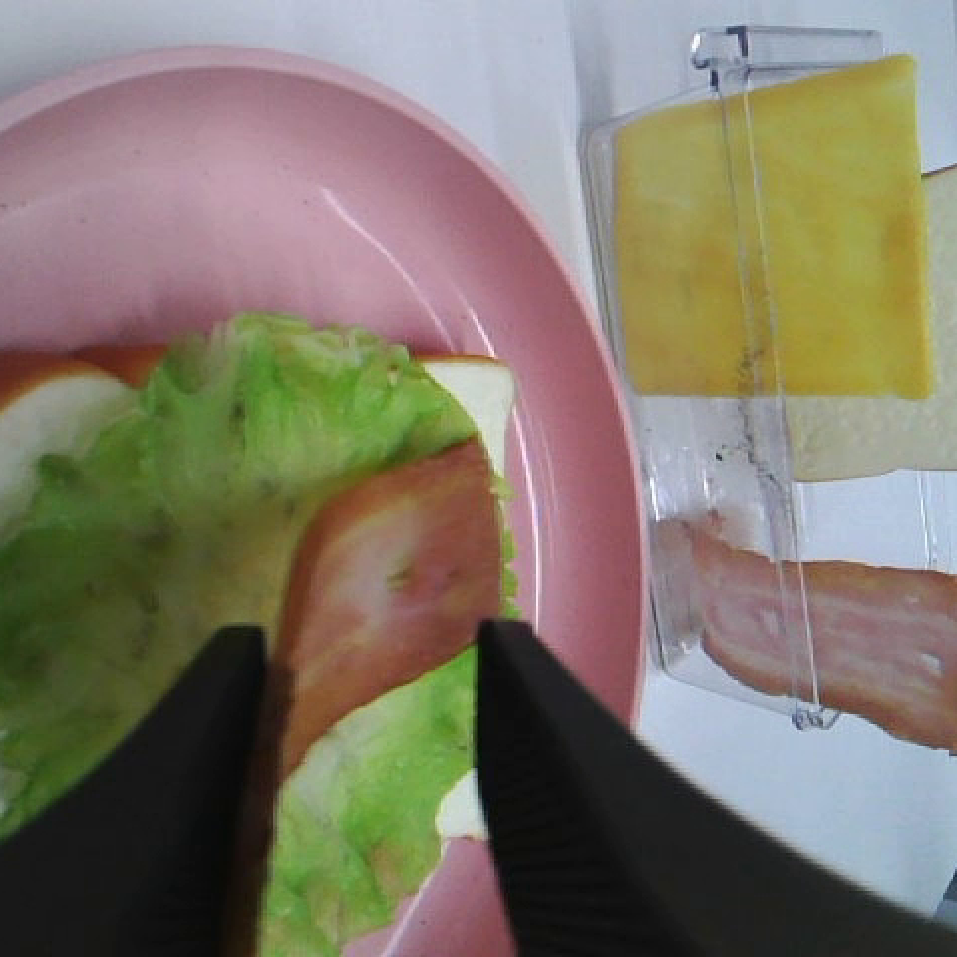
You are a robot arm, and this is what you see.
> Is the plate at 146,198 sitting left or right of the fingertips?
left
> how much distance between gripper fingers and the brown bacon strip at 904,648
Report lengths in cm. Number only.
19.1
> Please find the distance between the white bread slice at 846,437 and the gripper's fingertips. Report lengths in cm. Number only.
29.5
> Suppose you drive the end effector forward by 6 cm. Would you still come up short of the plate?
Yep
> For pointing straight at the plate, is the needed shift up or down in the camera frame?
up
